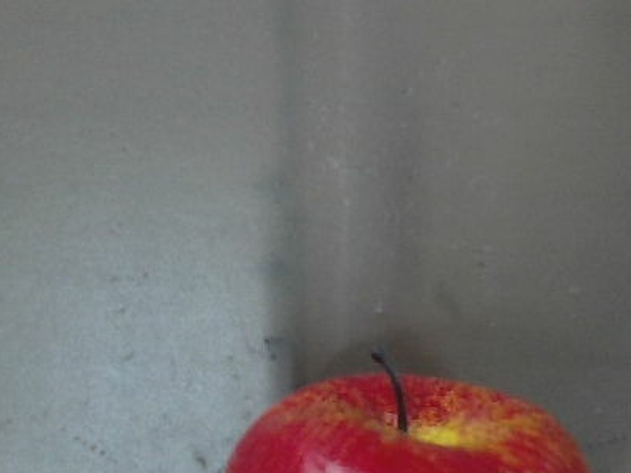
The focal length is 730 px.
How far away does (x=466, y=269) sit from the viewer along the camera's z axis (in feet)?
0.560

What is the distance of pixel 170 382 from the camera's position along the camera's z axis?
0.181 metres

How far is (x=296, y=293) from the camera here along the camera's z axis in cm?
17.6

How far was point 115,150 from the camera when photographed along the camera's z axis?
17.7 cm

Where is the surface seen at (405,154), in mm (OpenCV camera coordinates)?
(21, -19, 170)

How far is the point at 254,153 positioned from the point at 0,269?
68 mm

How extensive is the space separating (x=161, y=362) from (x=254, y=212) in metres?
0.044

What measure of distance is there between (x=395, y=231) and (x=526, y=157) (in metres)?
0.035

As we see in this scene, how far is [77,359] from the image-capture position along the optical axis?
183 mm

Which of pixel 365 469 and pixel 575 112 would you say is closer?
pixel 365 469

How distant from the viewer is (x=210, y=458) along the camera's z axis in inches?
7.16

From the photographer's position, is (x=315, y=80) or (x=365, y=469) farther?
(x=315, y=80)

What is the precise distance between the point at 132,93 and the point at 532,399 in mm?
120

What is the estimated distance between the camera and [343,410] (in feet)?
0.460

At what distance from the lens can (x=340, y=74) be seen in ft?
0.558

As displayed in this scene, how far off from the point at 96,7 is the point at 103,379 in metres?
0.088

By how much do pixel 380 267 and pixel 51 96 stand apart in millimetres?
87

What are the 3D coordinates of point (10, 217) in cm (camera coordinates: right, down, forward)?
(-7.3, -0.4, 18.2)

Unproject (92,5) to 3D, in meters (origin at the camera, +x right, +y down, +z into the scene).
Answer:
(-0.051, -0.053, 0.175)

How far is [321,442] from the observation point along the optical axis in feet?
0.430
